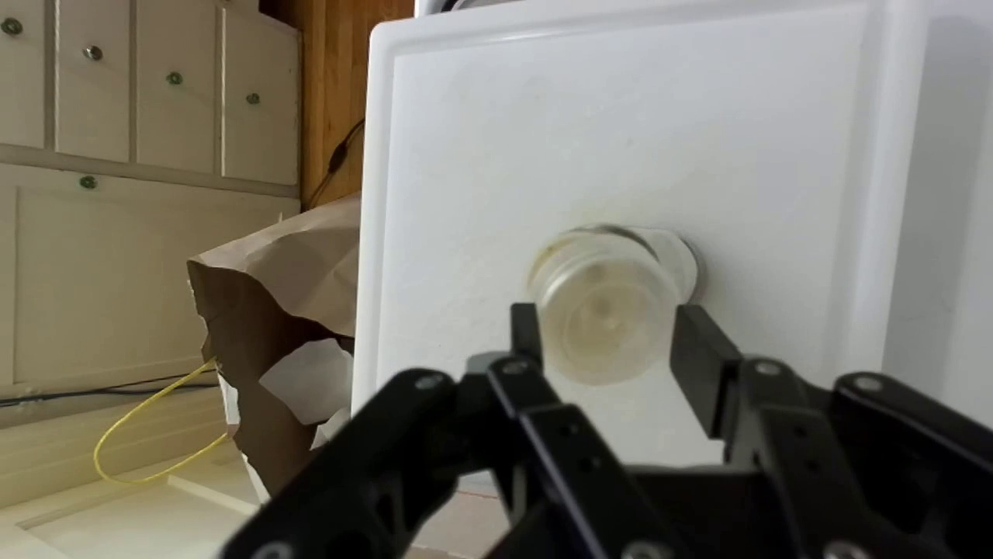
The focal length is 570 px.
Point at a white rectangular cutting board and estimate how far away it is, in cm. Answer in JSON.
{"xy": [704, 119], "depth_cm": 26.2}
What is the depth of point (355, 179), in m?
1.706
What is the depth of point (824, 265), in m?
0.240
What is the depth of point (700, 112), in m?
0.263
